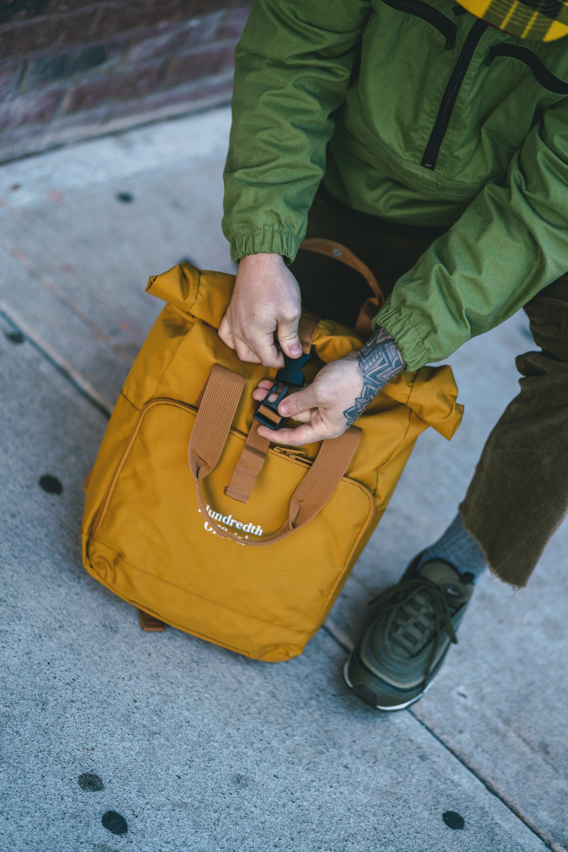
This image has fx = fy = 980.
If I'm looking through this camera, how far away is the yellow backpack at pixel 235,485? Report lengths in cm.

99.1

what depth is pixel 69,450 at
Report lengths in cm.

118.9

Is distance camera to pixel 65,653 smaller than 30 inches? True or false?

False.

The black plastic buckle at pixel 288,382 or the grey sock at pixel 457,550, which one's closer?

black plastic buckle

